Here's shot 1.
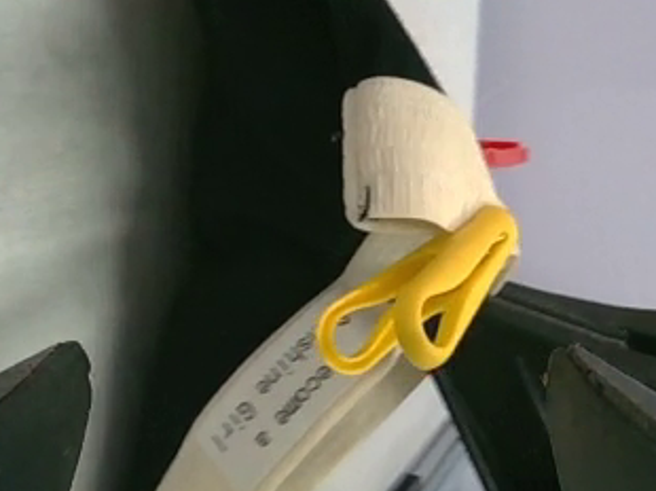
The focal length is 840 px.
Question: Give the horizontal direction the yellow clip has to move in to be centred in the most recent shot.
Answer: Left.

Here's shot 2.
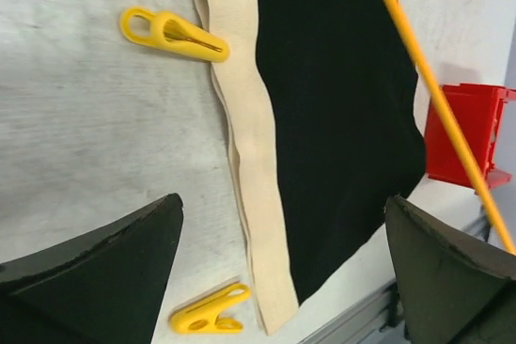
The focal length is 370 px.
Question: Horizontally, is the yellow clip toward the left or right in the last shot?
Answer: Left.

